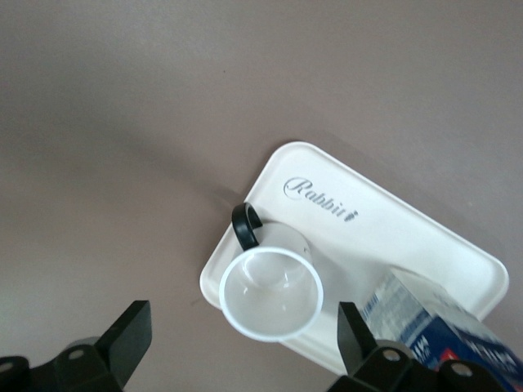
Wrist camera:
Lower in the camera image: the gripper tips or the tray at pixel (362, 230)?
the gripper tips

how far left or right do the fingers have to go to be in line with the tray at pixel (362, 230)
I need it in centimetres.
right: 12.1 centimetres

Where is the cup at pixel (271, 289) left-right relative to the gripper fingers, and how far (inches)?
right: 0.7 inches

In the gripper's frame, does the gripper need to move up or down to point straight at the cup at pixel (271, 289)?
down

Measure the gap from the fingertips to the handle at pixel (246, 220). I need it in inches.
approximately 5.3 inches

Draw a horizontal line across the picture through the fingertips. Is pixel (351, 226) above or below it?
above

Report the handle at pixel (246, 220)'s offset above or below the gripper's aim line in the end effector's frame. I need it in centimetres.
up: 3.2 centimetres

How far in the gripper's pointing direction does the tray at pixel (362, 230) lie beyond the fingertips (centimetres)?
approximately 19.6 centimetres

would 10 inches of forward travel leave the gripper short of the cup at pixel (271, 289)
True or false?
false

